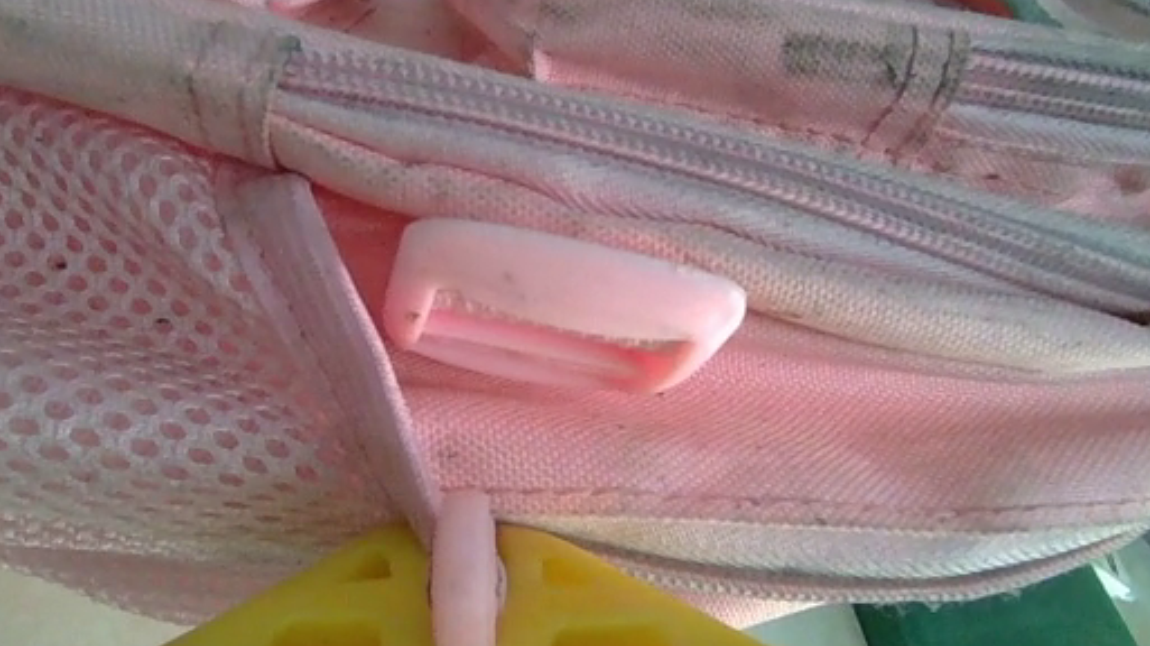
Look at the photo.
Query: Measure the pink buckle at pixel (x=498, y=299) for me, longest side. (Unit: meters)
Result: It measures roughly 0.03 m.
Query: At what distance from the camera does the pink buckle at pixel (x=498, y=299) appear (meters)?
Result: Depth: 0.08 m.
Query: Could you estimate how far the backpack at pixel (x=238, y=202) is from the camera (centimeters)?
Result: Estimated at 9 cm.
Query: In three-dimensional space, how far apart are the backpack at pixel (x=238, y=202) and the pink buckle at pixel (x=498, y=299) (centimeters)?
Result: approx 3 cm
